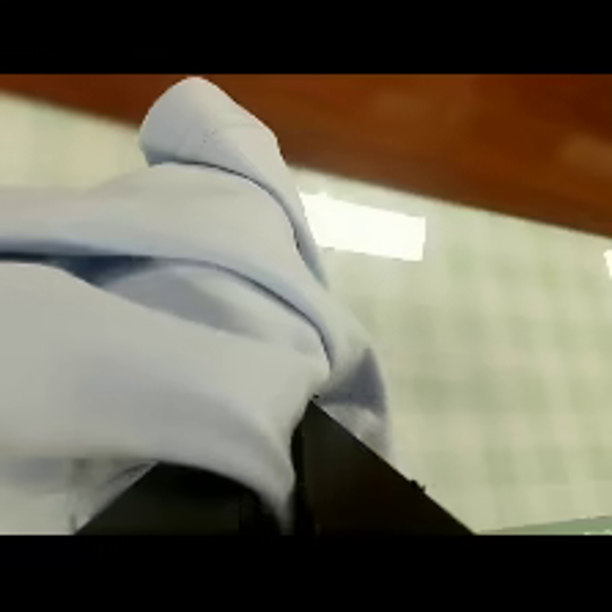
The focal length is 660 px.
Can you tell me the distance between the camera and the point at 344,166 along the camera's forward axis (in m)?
0.72

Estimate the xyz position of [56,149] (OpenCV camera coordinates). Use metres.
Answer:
(-0.209, -0.131, 0.546)

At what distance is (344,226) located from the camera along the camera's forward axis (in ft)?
2.27

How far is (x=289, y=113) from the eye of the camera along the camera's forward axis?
0.71m

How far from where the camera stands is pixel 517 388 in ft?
2.39

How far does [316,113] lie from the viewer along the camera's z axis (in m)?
0.72

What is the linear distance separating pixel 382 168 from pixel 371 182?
29mm

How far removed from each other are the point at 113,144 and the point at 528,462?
1.699ft

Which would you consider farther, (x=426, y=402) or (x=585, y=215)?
(x=585, y=215)

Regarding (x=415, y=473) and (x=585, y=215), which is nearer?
(x=415, y=473)

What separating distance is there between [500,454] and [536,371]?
122mm

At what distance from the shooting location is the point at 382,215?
2.377ft

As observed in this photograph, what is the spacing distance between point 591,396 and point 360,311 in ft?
1.06

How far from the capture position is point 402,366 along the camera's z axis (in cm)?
66.0

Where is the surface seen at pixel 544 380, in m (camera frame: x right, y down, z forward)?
(0.270, 0.084, 0.754)

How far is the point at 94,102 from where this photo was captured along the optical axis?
583mm

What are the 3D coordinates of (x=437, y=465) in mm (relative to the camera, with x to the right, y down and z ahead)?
(126, 153, 636)

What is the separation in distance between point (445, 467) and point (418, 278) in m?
0.20

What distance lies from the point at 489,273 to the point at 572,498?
0.26 meters

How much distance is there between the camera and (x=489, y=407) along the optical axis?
27.48 inches
